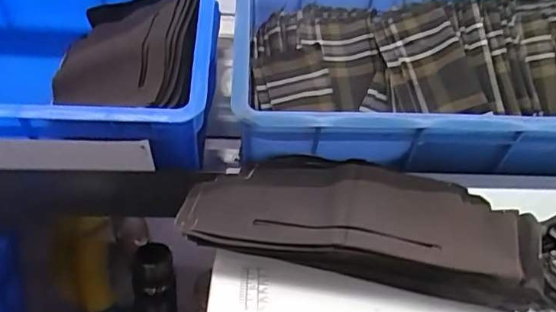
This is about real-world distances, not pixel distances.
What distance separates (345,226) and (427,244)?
0.07m

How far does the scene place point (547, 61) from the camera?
25.43 inches

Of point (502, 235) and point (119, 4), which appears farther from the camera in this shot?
point (119, 4)

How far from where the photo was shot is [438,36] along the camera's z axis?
2.198ft

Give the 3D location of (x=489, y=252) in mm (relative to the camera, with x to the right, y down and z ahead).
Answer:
(174, 79, 438)

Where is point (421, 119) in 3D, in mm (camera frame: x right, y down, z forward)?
(152, -39, 567)

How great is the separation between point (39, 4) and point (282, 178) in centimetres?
48.7

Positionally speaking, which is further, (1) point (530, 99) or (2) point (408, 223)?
(1) point (530, 99)

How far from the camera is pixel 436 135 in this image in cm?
58.2

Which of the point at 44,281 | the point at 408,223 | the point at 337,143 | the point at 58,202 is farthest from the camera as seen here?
the point at 44,281

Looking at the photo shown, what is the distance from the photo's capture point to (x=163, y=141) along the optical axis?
1.858 ft

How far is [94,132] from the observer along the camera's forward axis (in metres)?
0.55

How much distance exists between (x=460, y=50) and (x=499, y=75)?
0.06 m

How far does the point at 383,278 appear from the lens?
17.26 inches

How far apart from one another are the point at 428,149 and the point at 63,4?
549 mm

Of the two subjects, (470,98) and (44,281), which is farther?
(44,281)

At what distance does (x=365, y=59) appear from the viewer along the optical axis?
69.5 centimetres

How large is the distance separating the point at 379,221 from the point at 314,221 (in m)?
0.06

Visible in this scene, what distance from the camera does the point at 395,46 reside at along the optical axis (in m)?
0.68

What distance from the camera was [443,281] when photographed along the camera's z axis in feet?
1.38

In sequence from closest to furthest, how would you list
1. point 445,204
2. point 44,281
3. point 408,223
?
point 408,223 → point 445,204 → point 44,281

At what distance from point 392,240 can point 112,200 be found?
0.37 m

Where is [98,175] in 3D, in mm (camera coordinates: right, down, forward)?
(-200, 22, 604)
